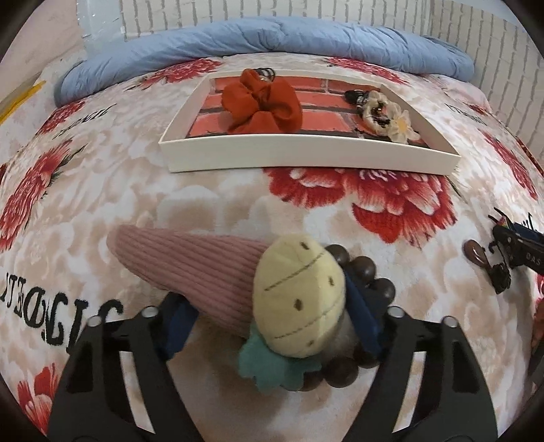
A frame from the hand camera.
Of the plush pineapple hair clip at [299, 292] and the orange scrunchie at [262, 105], the one farther from the camera is the orange scrunchie.
Straight-line distance, the white tray at [306, 158] to the orange scrunchie at [262, 105]: 2.8 inches.
The distance from point [204, 55] to the cream flower clip at [388, 116] is 25.5 inches.
Seen from the camera, the cream flower clip at [388, 116] lies at a depth of 8.7 inches.
distance from the rolled blue duvet at [272, 37] to the plush pineapple hair clip at [299, 292] is roughly 30.5 inches
A straight line from point [352, 185] to point [228, 115] would be 7.0 inches long.
